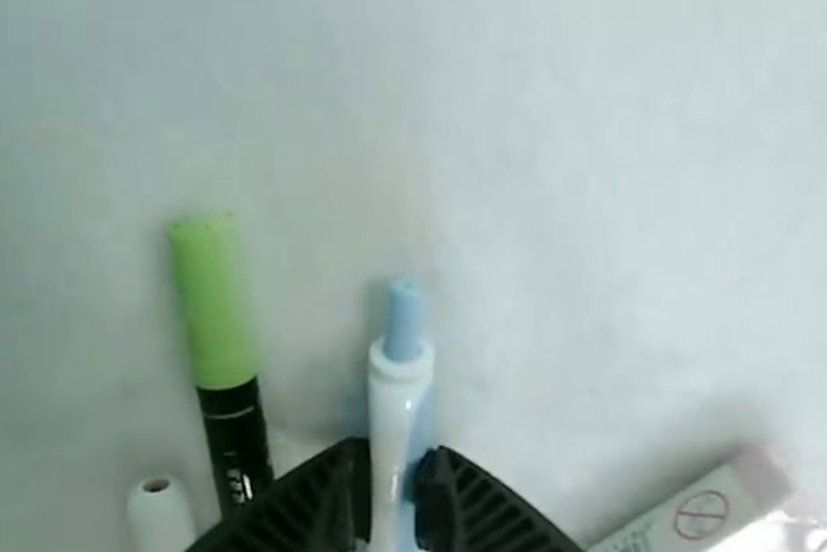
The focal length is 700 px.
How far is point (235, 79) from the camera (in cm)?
11.7
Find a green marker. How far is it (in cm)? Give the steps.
Location: (204, 253)
Opposite edges: (193, 369), (257, 358)
Apparent span = √((257 - 193)² + (369 - 358)²) = 65 px
Real span ≈ 1.2 cm
Distance = focal length · real span / apparent span = 700 · 1.2 / 65 = 12.9 cm
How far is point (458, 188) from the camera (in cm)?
12.3
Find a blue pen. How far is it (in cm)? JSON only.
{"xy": [400, 386], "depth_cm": 12.8}
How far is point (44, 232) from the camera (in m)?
0.128
